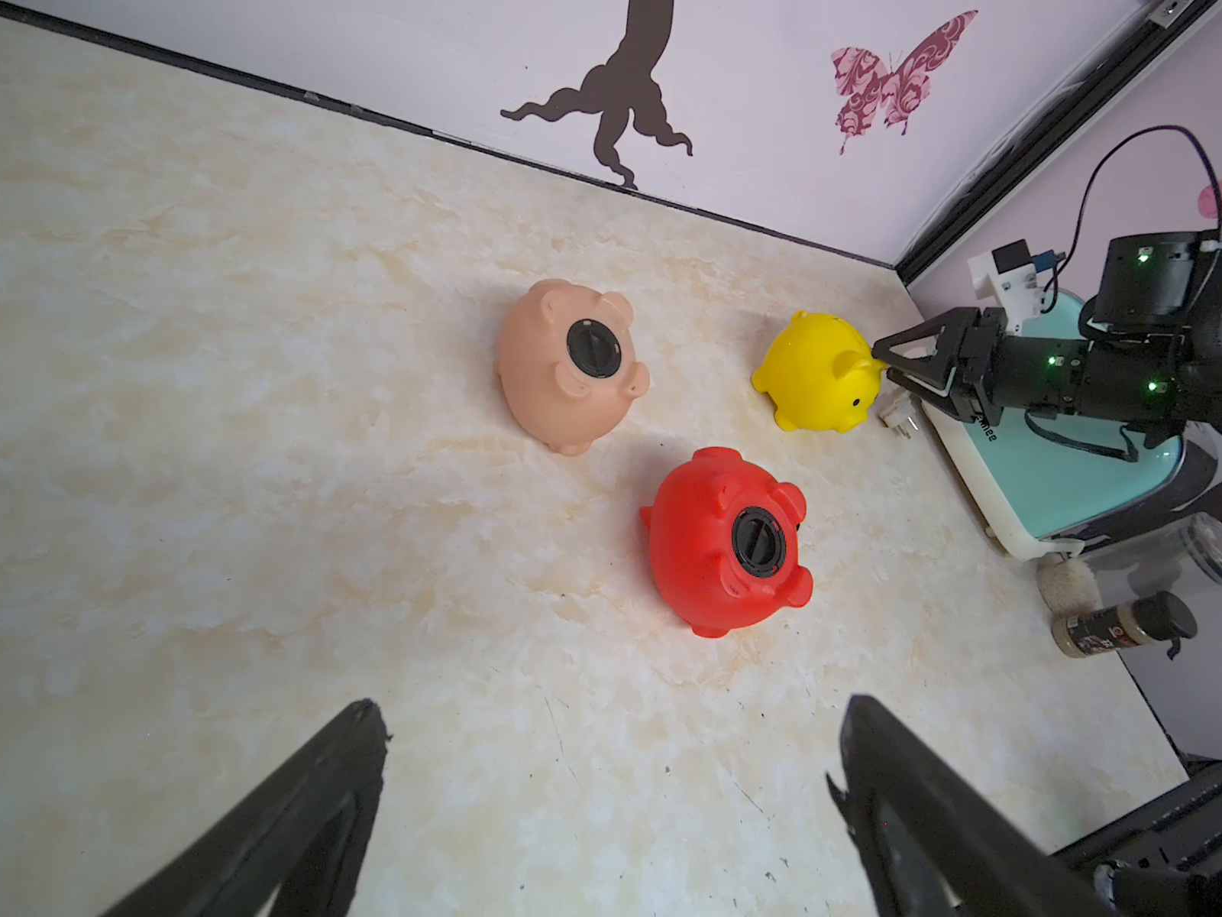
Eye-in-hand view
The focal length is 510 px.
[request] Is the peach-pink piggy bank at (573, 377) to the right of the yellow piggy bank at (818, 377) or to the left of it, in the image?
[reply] left
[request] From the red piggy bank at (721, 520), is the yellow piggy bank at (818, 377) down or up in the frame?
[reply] up
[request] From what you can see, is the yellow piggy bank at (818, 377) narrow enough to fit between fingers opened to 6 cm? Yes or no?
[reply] no
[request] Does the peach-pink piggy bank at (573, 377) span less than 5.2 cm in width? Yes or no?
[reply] no
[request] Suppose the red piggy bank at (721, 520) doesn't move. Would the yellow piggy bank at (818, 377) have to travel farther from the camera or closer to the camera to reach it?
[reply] closer
